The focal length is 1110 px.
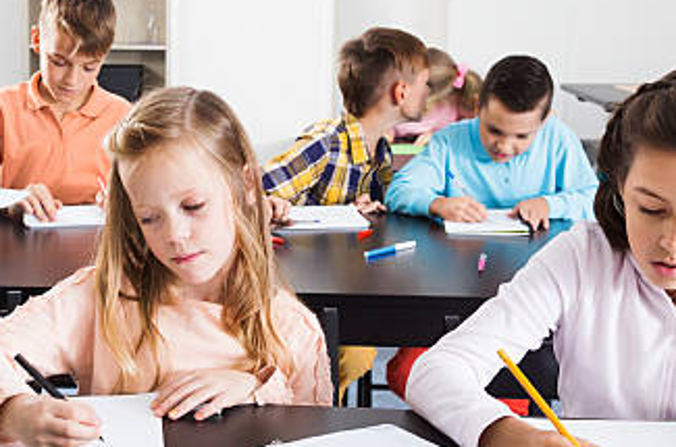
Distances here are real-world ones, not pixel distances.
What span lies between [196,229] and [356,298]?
0.53 meters

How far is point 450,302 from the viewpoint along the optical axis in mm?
1918

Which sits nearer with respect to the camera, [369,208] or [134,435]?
[134,435]

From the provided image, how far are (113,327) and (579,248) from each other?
0.63 m

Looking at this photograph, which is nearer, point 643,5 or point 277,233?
point 277,233

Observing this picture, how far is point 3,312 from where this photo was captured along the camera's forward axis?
5.59 feet

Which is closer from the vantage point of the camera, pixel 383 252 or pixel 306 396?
pixel 306 396

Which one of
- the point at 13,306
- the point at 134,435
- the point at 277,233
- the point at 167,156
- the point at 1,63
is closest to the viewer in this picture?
the point at 134,435

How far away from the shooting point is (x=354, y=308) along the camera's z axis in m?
1.91

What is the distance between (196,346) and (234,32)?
3.16m

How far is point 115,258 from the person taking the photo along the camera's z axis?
4.91ft

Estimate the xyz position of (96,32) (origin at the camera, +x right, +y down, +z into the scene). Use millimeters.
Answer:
(-561, -446, 2551)

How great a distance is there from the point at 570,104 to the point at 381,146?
3.49 m

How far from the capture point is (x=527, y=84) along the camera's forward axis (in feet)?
8.43

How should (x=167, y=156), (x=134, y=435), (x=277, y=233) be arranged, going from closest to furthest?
(x=134, y=435) → (x=167, y=156) → (x=277, y=233)

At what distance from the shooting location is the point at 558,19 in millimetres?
6172

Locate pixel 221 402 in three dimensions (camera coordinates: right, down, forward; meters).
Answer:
(-0.13, 0.20, 1.25)

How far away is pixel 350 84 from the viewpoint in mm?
2853

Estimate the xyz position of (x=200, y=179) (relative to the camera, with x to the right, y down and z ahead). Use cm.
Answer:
(-18, -6, 146)

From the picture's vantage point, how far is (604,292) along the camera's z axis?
1.50 meters

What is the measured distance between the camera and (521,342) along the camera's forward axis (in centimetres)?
145

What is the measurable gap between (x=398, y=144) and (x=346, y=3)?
2436mm

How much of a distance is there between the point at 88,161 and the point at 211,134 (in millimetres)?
1367
